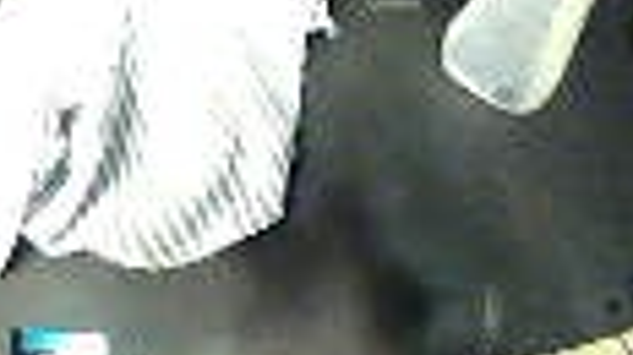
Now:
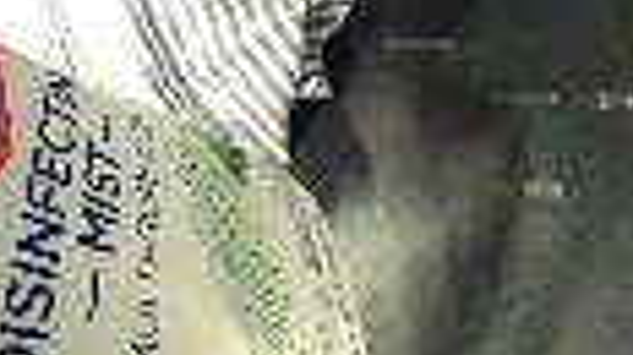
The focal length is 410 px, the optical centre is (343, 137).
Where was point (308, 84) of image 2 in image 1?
[316, 21]
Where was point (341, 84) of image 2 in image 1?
[341, 32]
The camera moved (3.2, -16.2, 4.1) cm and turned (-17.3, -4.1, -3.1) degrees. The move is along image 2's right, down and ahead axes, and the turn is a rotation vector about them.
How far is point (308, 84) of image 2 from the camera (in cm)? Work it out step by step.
Same point in image 1: (316, 21)
Lens distortion: small
With the camera's turn undone = (316, 21) rotated by (17.3, 4.1, 3.1) degrees = (355, -131)
Parallax in y = -131 - 84 = -215 px
Pixels from centre = -131 - 137 = -268 px
Depth = (focal length × move down - pixels from centre × move ahead) / parallax = (410 × (-16.2) - (-268) × 4.1) / (-215) = (-6642 - (-1098.8)) / (-215) = -5543.2 / (-215) = 25.8 cm
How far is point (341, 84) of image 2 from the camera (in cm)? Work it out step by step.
Same point in image 1: (341, 32)
Lens distortion: small
With the camera's turn undone = (341, 32) rotated by (17.3, 4.1, 3.1) degrees = (383, -116)
Parallax in y = -116 - 84 = -200 px
Pixels from centre = -116 - 137 = -253 px
Depth = (focal length × move down - pixels from centre × move ahead) / parallax = (410 × (-16.2) - (-253) × 4.1) / (-200) = (-6642 - (-1037.3)) / (-200) = -5604.7 / (-200) = 28.0 cm
